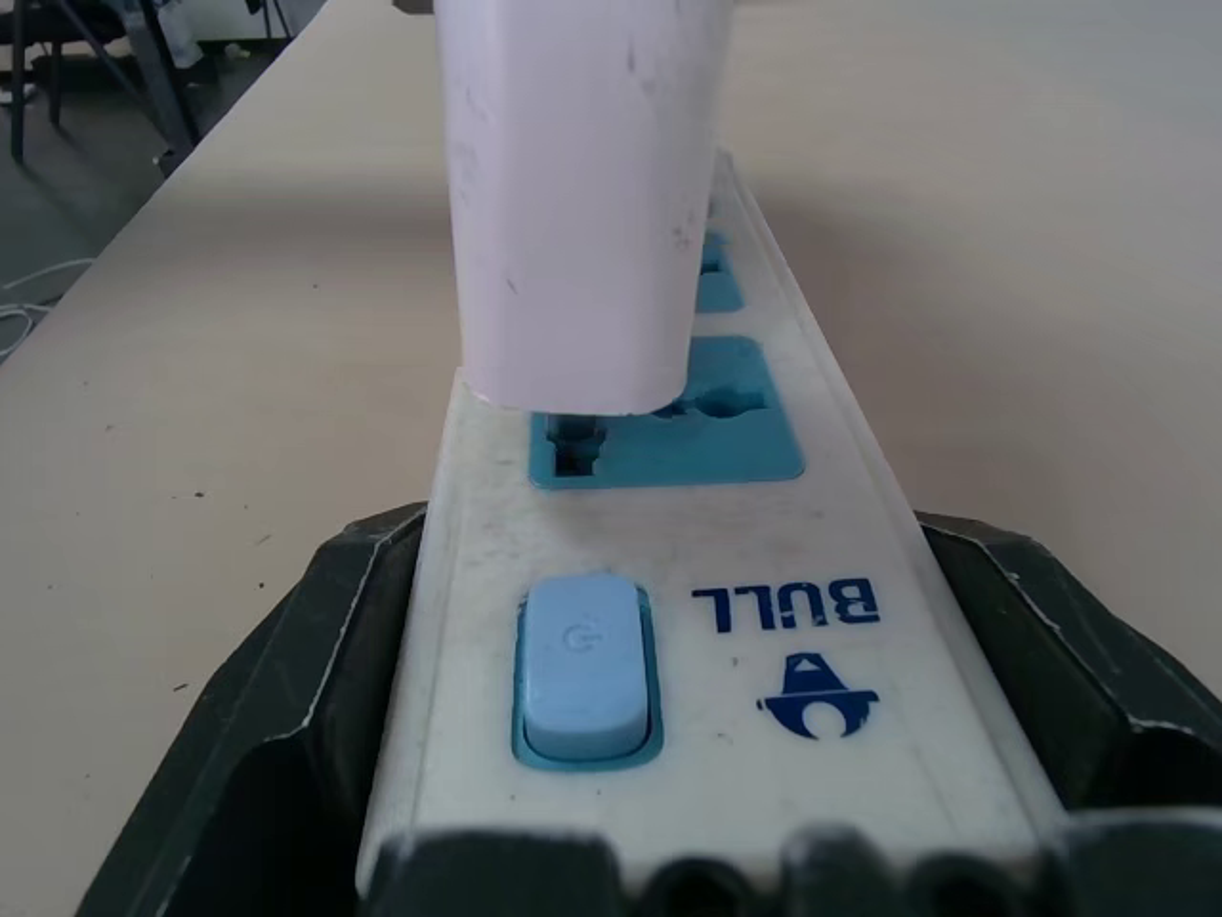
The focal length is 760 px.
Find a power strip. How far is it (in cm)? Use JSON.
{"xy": [829, 696], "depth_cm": 6.7}
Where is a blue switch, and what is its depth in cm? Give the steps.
Location: (583, 677)
Edges: (584, 575), (584, 761)
Apparent size = 761 - 575 = 186 px
Real size ≈ 1.7 cm
Depth = focal length · real size / apparent size = 760 · 1.7 / 186 = 6.9 cm
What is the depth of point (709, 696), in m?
0.067
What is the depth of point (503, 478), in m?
0.087
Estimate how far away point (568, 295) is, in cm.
6.8
